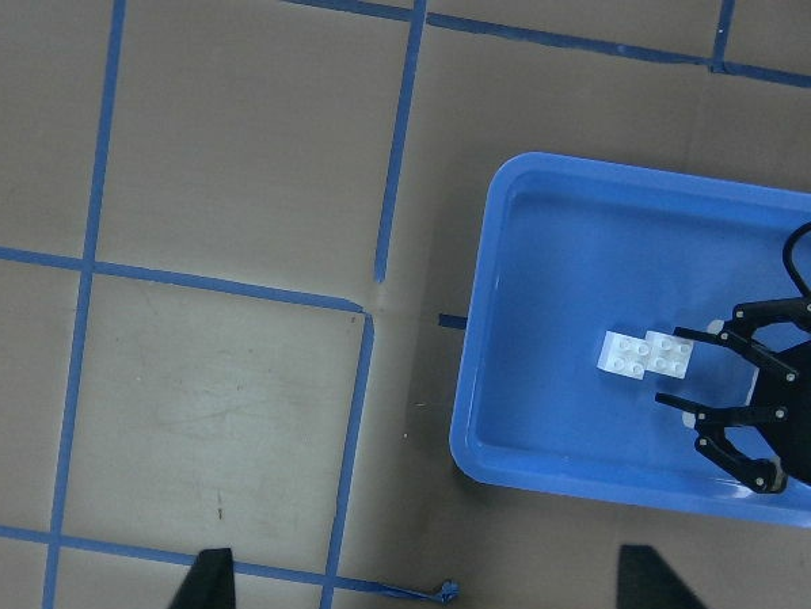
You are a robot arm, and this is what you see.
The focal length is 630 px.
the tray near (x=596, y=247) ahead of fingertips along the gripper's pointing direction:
37.0 cm
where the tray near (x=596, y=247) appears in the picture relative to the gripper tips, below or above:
above
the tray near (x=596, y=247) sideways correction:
16.6 cm to the right
